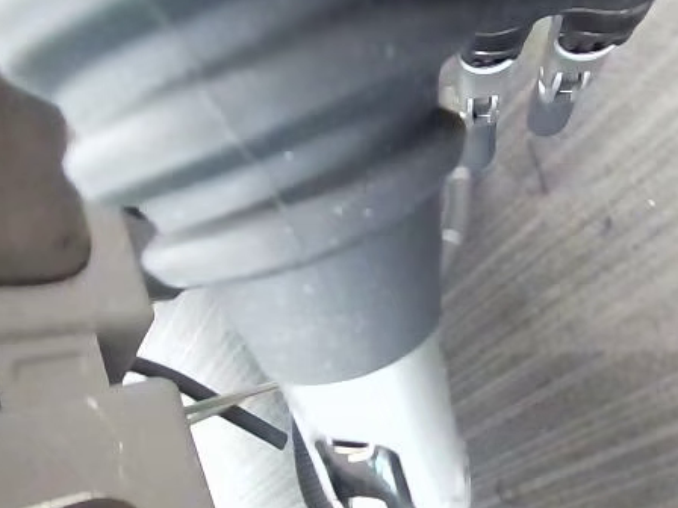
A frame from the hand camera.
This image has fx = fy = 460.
estimated 3D distance, the point at [594, 446] to the point at [177, 167]: 68.7 cm
farther target (the point at [665, 204], the point at [329, 236]): the point at [665, 204]
measured depth of the point at [607, 170]: 54.4 cm
camera depth of the point at [177, 167]: 5.7 cm
Euclidean distance the point at [329, 236] to the point at [665, 204]: 58.3 cm
